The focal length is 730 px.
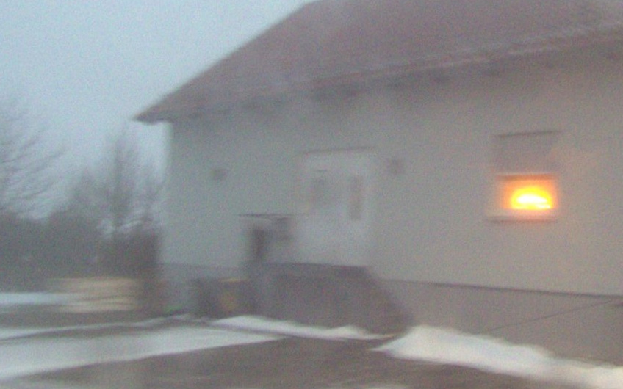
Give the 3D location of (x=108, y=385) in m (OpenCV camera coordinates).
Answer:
(-2.15, 1.96, 7.71)

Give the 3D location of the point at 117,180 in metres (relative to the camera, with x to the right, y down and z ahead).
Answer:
(-8.75, -0.59, 33.84)

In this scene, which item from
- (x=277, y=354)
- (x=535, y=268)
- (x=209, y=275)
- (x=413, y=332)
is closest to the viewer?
(x=277, y=354)

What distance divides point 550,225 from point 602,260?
1.00 m

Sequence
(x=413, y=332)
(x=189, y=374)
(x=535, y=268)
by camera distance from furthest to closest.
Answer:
(x=535, y=268) > (x=413, y=332) > (x=189, y=374)

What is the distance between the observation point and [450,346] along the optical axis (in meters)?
10.3

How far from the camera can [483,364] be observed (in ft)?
31.8

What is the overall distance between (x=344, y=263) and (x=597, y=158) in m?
5.45

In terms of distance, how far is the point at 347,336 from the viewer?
1244cm

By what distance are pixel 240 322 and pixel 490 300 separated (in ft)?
16.0

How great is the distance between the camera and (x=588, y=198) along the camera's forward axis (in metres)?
11.2

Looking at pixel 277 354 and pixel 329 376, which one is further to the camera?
pixel 277 354

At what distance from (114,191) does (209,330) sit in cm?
2080

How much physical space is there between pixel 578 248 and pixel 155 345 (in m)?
6.70

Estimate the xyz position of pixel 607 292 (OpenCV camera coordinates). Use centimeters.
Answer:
(372, 118, 892)

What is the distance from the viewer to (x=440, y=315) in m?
12.8

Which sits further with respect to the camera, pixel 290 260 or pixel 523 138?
pixel 290 260

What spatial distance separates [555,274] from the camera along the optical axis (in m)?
11.4

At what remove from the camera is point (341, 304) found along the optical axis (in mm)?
14308

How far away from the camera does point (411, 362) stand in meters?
9.75

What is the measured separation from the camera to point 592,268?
1105 centimetres

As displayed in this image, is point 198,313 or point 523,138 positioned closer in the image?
point 523,138

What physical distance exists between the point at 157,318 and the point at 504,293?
24.6 ft
